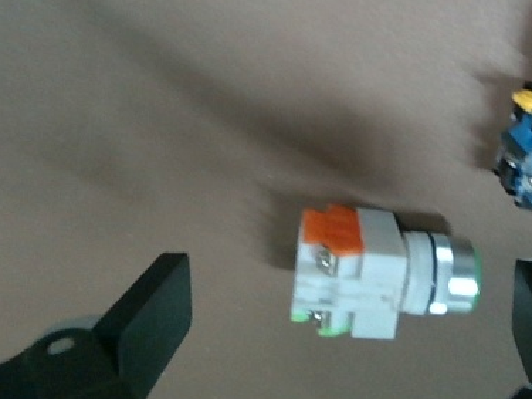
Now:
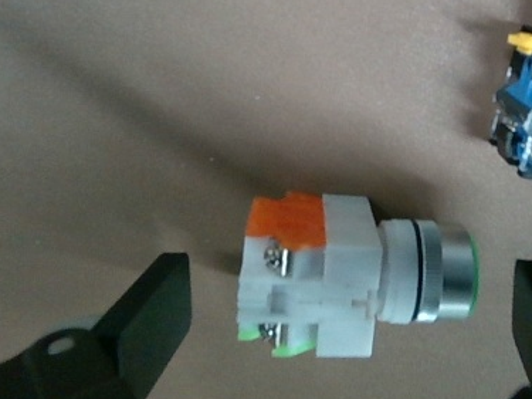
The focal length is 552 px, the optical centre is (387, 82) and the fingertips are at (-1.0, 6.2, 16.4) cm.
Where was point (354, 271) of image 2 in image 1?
[384, 273]
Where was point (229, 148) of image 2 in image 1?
[283, 167]
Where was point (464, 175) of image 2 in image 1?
[472, 198]
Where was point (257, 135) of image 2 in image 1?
[307, 158]
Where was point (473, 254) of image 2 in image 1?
[476, 262]
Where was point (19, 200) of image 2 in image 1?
[120, 197]
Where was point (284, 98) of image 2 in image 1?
[330, 130]
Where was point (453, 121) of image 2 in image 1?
[465, 154]
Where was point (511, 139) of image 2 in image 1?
[511, 174]
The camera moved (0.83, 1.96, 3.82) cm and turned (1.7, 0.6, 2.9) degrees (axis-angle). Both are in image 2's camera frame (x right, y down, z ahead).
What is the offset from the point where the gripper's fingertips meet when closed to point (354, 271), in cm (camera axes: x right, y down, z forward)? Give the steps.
In image 1: (384, 273)
Lens distortion: small
Without the rotation = (384, 273) rotated by (-1.7, -0.6, -2.9) degrees = (388, 292)
Parallax in x = 388 - 354 = 34 px
Pixels from centre = 388 - 387 = 1 px
Depth = (focal length * move right - pixels from centre * move ahead) / parallax = (552 * 0.83 - 1 * 3.82) / 34 = (458.16 - 3.82) / 34 = 454.34 / 34 = 13.4 cm
Right of the camera = (x - centre x) * depth / focal length = (354 - 387) * 13.4 / 552 = -0.8 cm
Down from the camera = (y - centre y) * depth / focal length = (271 - 82) * 13.4 / 552 = 4.6 cm
Offset = (right, down, depth) - fingertips = (-0.8, 4.6, 13.4) - (-1.0, 6.2, 16.4) = (0.2, -1.6, -3.0) cm
If I closed now, would that point be between the fingertips? no
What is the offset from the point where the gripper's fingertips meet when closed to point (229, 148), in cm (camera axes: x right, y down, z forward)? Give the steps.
In image 1: (283, 167)
Lens distortion: small
Without the rotation = (283, 167) rotated by (-1.7, -0.6, -2.9) degrees = (281, 189)
Parallax in x = 281 - 229 = 52 px
Pixels from centre = 281 - 387 = -106 px
Depth = (focal length * move right - pixels from centre * move ahead) / parallax = (552 * 0.83 - (-106) * 3.82) / 52 = (458.16 - (-404.92)) / 52 = 863.08 / 52 = 16.6 cm
Right of the camera = (x - centre x) * depth / focal length = (229 - 387) * 16.6 / 552 = -4.8 cm
Down from the camera = (y - centre y) * depth / focal length = (148 - 82) * 16.6 / 552 = 2.0 cm
Offset = (right, down, depth) - fingertips = (-4.8, 2.0, 16.6) - (-1.0, 6.2, 16.4) = (-3.8, -4.2, 0.2) cm
If I closed now, would that point be between the fingertips? no
